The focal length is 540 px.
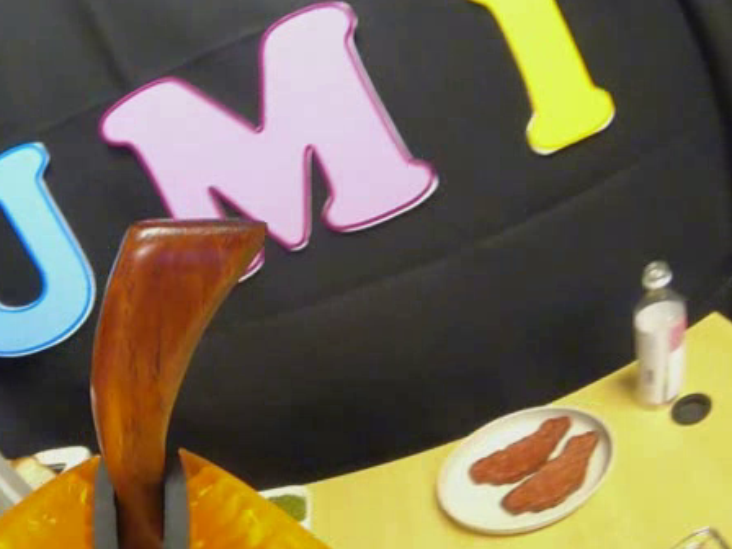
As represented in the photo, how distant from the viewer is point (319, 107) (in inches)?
24.33

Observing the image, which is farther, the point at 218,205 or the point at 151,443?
the point at 218,205

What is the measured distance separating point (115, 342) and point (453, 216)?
2.050ft

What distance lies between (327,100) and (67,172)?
1.170 feet

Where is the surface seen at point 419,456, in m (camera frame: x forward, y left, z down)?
(0.671, -0.093, 0.271)

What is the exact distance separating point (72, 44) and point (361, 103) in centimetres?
38.8

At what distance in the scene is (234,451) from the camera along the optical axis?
0.746 m

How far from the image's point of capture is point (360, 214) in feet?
2.189

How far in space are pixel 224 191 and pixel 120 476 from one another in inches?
22.45

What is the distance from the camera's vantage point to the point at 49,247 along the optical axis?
0.611m

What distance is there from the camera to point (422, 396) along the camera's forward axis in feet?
2.512

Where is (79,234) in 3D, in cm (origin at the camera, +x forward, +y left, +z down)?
(61.2, 37.5, -5.7)

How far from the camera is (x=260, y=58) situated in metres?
0.587

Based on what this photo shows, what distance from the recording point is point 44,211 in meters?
0.595

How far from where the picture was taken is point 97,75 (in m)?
0.555

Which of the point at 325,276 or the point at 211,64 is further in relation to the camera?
the point at 325,276

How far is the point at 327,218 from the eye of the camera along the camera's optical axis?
66.2 cm

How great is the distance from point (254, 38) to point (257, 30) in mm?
13

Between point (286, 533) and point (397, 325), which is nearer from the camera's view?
point (286, 533)

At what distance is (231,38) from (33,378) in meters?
0.646

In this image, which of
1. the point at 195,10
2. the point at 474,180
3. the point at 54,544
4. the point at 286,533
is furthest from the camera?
the point at 474,180

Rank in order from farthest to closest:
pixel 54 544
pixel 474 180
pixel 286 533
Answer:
1. pixel 474 180
2. pixel 286 533
3. pixel 54 544

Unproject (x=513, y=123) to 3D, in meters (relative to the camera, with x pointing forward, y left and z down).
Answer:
(0.667, -0.216, -0.212)
